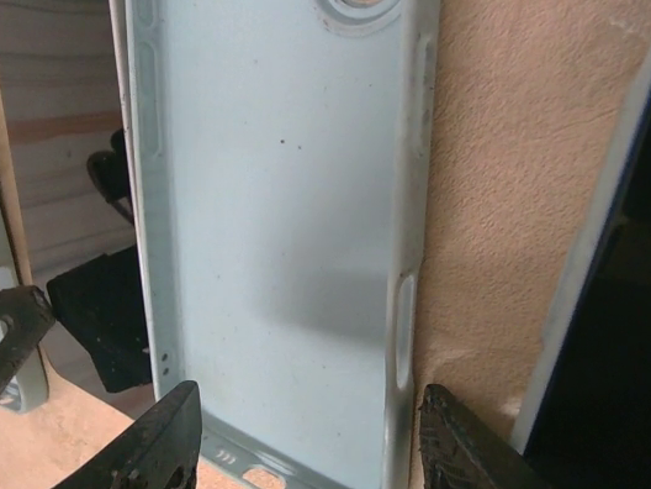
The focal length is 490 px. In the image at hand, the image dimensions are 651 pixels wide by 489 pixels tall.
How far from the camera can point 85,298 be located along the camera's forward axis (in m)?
0.162

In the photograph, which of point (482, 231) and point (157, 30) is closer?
point (482, 231)

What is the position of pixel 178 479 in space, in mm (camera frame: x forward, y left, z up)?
(88, 27, -43)

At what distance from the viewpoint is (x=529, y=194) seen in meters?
0.079

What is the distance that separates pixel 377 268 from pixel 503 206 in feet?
0.088

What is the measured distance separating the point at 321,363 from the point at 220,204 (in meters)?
0.045

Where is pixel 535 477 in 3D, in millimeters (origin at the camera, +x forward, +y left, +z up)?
(66, -28, -31)

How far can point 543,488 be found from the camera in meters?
0.064

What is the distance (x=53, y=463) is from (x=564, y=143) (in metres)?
0.240

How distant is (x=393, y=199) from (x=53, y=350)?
0.547 feet

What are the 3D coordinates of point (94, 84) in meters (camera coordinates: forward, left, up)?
(0.137, 0.067, 0.046)

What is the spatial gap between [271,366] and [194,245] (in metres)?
0.037

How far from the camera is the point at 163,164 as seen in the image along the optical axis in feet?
0.408

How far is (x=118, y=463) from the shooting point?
6.8 cm

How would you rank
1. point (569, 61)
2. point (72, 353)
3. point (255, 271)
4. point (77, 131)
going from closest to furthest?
point (569, 61)
point (255, 271)
point (77, 131)
point (72, 353)

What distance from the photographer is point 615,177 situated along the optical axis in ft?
0.233

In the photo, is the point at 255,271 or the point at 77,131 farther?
the point at 77,131

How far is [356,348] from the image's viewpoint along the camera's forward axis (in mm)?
103

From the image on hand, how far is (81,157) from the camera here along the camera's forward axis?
0.149 metres

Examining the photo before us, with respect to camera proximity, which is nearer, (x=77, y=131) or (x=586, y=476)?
(x=586, y=476)

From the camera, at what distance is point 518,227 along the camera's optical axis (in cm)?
8.1

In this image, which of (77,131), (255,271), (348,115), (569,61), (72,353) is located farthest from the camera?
(72,353)

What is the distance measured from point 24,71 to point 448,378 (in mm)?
165
